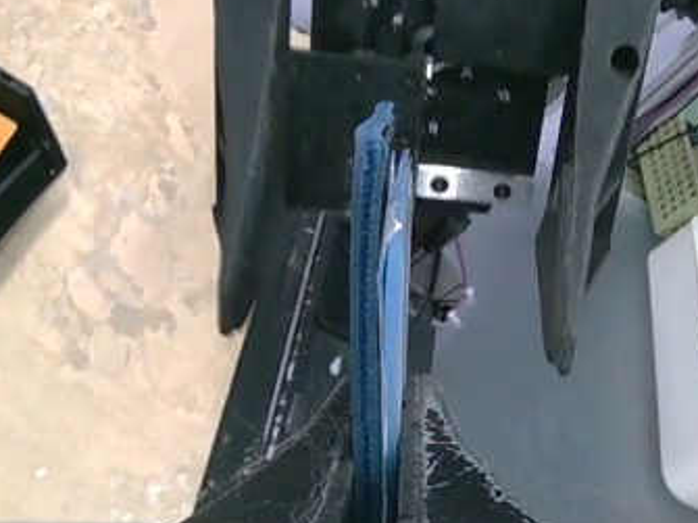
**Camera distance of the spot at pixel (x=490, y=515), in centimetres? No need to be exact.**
The depth is 8 centimetres.

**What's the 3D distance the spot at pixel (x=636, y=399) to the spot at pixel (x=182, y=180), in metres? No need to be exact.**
I get 0.50 metres.

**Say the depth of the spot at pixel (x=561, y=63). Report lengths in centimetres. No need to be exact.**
23 centimetres from the camera.

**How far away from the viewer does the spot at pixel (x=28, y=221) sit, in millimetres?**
Roughly 601 millimetres.

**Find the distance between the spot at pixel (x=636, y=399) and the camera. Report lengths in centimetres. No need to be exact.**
Depth: 82 centimetres.

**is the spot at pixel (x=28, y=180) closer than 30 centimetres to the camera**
No

